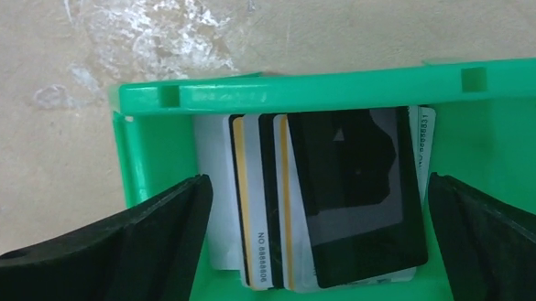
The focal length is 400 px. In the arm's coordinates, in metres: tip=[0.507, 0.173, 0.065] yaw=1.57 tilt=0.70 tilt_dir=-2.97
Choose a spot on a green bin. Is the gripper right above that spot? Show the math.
Green bin: at (360, 84)
Spot straight below the gripper: (326, 176)
Error right in the picture ≈ 0.016 m
Error up in the picture ≈ 0.041 m
Picture right, in the arm's axes = (cos(yaw), sin(yaw)) = (cos(1.57), sin(1.57)) = (0.001, 1.000)
Picture up, in the arm's axes = (-sin(yaw), cos(yaw)) = (-1.000, 0.001)
Move = error right · picture right + error up · picture up = 0.016 · (0.001, 1.000) + 0.041 · (-1.000, 0.001) = (-0.041, 0.016) m
New position = tip + move = (0.507, 0.173) + (-0.041, 0.016) = (0.466, 0.189) m
Length of the move = √((-0.041)² + 0.016²) = 0.044 m
Lined up (within 0.02 m)? 0.044 ≥ 0.02, so no
